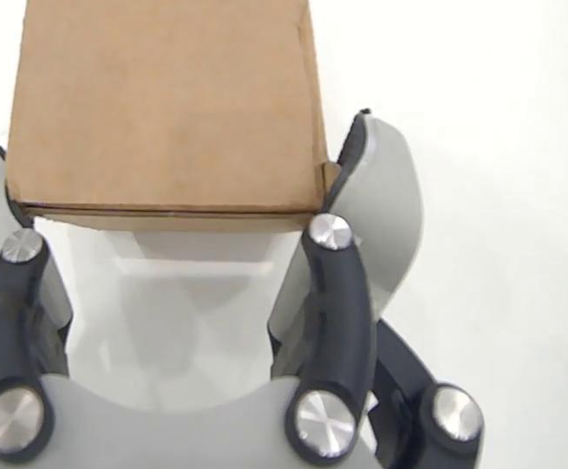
**Estimate the distance from the camera to the tabletop located at (516, 41).
[A] 36cm [B] 19cm**
B

**dist the spot at (154, 359) to the tabletop located at (516, 41)?
[A] 4cm [B] 21cm [C] 7cm [D] 12cm**
B

**Tell me how far into the scene the spot at (441, 93) sits, measured from the camera.
[A] 42cm [B] 13cm [C] 19cm [D] 28cm**
C

**Measure how far the spot at (475, 433) and the spot at (51, 296) are from each other.
[A] 4cm [B] 2cm [C] 8cm [D] 5cm**
C

**What depth would a depth sensor at the camera report for the spot at (388, 256)?
[A] 17cm [B] 9cm**
B

**Please report the distance between the lens and the spot at (205, 451).
[A] 6cm [B] 4cm [C] 11cm**
A

**Report the depth value at the spot at (415, 309).
[A] 18cm [B] 11cm**
A

